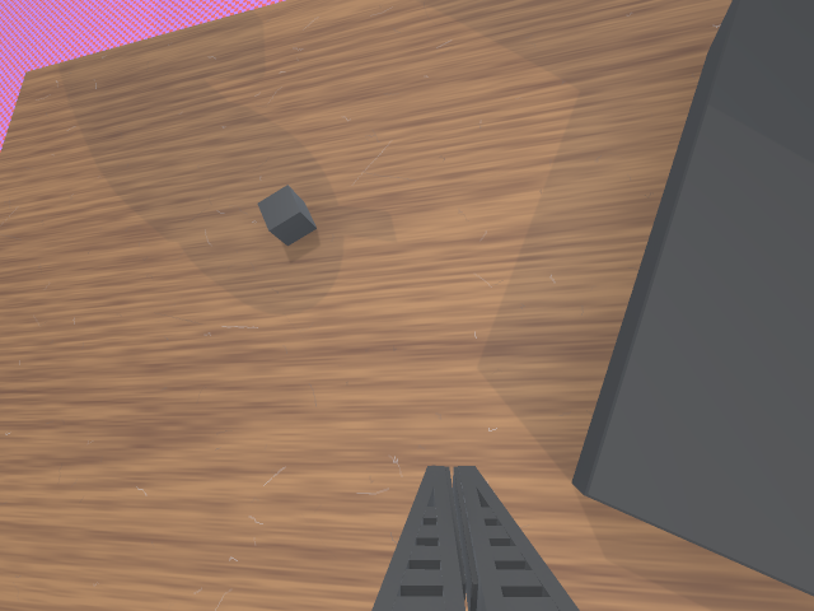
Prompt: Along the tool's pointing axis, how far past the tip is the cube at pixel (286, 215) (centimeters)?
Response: 14.2 cm.

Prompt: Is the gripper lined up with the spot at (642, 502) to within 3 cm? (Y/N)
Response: N.

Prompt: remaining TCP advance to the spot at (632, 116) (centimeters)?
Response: 14.3 cm.

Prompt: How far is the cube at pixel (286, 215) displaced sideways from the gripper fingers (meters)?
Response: 0.073 m to the left.

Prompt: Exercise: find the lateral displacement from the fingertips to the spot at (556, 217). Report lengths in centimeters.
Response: 6.1 cm to the right.

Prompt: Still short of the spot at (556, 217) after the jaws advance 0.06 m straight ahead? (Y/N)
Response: Y.

